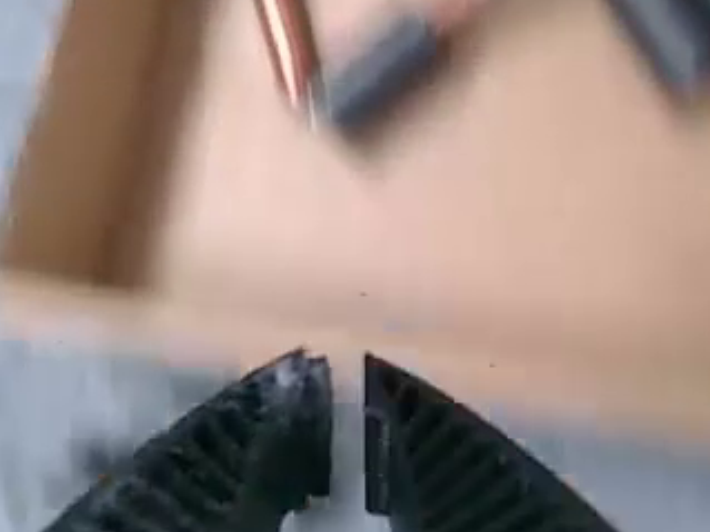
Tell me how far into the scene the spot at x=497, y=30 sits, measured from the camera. approximately 9.1 in
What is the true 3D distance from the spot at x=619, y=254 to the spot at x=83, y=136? approximately 4.7 in
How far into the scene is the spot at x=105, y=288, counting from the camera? approximately 9.5 in
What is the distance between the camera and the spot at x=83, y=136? approximately 8.9 in
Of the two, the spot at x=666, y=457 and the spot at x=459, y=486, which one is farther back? the spot at x=666, y=457
